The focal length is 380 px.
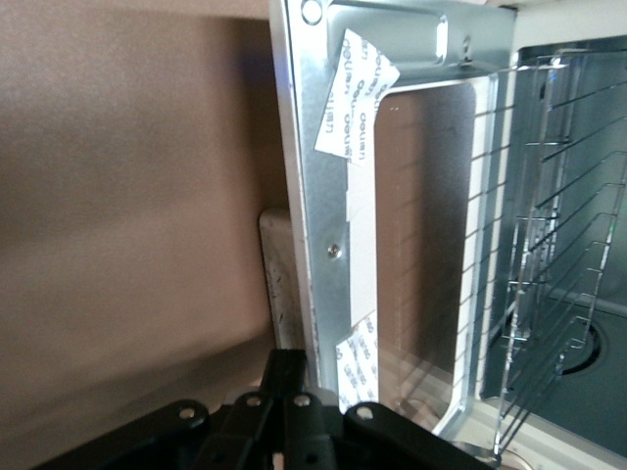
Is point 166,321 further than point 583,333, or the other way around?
point 583,333

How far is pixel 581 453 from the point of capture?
0.837 ft

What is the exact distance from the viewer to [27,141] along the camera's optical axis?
96 mm

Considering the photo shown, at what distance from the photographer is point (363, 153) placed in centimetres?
13.5

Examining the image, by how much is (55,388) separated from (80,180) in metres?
0.063

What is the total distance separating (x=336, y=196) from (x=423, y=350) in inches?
8.59

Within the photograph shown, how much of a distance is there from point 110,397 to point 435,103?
21.2 cm

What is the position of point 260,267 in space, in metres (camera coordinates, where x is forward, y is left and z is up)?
(0.163, 0.025, -0.014)

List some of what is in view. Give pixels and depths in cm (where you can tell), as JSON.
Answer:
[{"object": "oven rack", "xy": [557, 245]}, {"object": "pale handle bar", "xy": [279, 285], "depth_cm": 15.8}]

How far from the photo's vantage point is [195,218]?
136 mm

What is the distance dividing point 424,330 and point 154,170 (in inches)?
9.57

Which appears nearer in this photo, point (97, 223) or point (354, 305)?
point (97, 223)

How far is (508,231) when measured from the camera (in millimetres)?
264

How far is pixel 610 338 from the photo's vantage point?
36.8cm

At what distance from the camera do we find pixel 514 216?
0.265 metres

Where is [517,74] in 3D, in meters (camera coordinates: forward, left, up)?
(0.218, -0.116, 0.094)

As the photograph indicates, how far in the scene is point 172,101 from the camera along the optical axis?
121 mm

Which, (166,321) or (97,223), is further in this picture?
(166,321)
